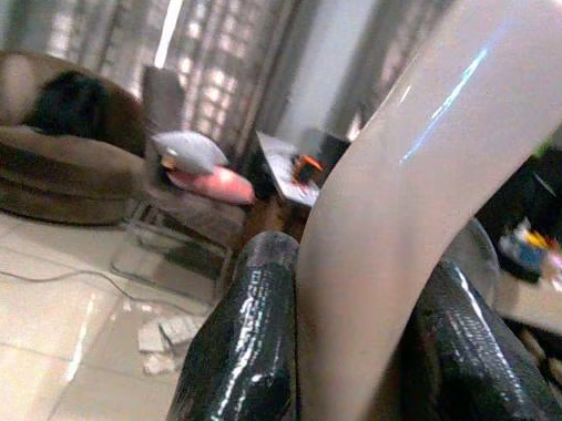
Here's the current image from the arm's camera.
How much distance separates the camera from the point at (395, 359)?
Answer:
0.067 m
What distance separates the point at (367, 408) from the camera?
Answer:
0.069 m
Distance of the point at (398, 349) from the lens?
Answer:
0.067 m
